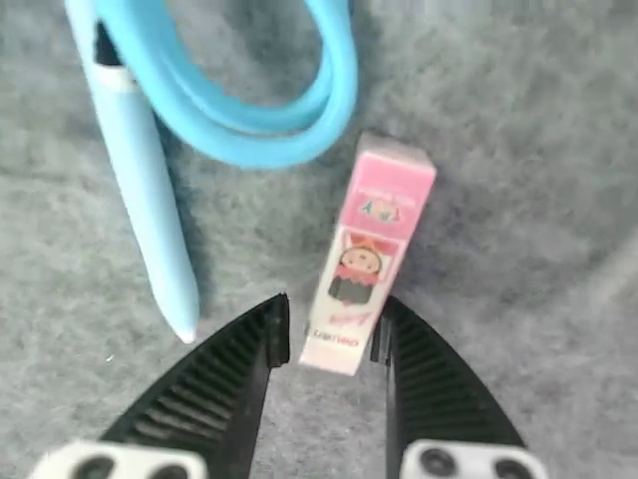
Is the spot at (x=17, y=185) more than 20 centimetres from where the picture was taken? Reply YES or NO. NO
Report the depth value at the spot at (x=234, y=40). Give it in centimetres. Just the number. 9.8
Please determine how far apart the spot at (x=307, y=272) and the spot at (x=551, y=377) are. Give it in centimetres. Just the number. 8.5
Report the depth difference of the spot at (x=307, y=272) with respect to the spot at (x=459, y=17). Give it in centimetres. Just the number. 3.8
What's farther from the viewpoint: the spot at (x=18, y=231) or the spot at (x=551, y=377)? spot at (x=551, y=377)
